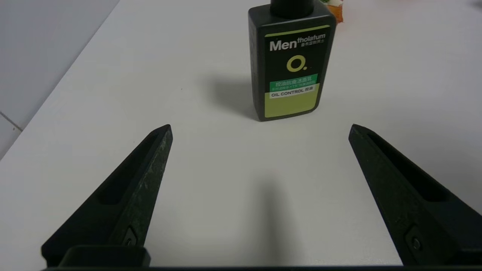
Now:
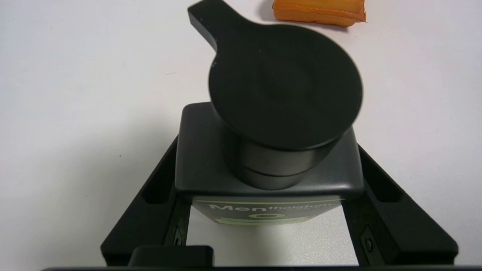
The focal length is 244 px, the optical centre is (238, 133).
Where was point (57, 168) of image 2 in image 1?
[140, 95]
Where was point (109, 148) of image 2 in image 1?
[174, 86]
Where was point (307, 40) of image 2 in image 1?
out of view
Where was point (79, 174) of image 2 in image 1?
[154, 98]
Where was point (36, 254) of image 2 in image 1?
[126, 134]
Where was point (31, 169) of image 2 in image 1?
[124, 96]
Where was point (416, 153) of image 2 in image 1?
[380, 88]
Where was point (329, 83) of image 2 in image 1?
out of view
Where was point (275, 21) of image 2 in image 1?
hidden
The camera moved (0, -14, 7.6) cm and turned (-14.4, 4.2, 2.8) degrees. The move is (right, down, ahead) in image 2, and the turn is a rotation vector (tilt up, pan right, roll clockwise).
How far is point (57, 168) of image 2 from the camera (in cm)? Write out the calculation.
Same point in image 1: (140, 95)
Lens distortion: small
Without the rotation = (140, 95) rotated by (14.4, -4.2, -2.8) degrees = (107, 32)
Shift in y = 32 - 168 = -136 px
Pixels from centre = 32 - 133 = -101 px
Depth = (focal length × move down - pixels from centre × move ahead) / shift = (244 × (-14) - (-101) × 7.6) / (-136) = (-3416 - (-767.6)) / (-136) = -2648.4 / (-136) = 19.5 cm
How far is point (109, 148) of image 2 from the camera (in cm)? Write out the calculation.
Same point in image 1: (174, 86)
Lens distortion: small
Without the rotation = (174, 86) rotated by (14.4, -4.2, -2.8) degrees = (144, 20)
Shift in y = 20 - 148 = -128 px
Pixels from centre = 20 - 133 = -113 px
Depth = (focal length × move down - pixels from centre × move ahead) / shift = (244 × (-14) - (-113) × 7.6) / (-128) = (-3416 - (-858.8)) / (-128) = -2557.2 / (-128) = 20.0 cm
